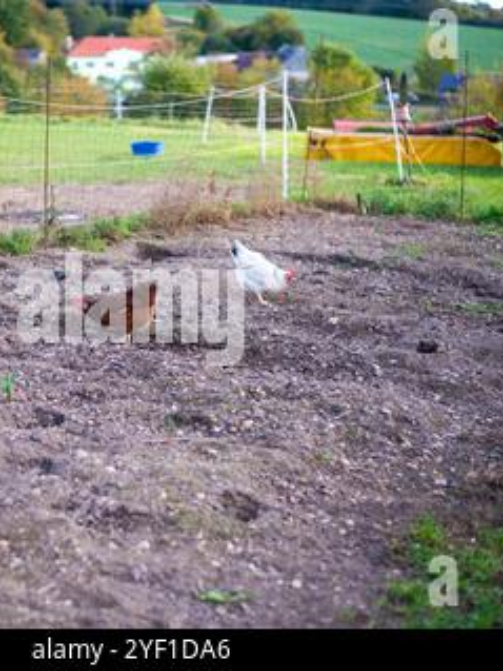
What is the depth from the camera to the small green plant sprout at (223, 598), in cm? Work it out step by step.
Opposite edges: (198, 597), (248, 597)
Physical size parallel to the image plane ≈ 16.9 cm
Size in pixels = 248 − 198 = 50 px
Focal length ≈ 920 px
Depth = focal length × physical size ÷ size in pixels = 920 × 16.9 ÷ 50 = 311.0 cm
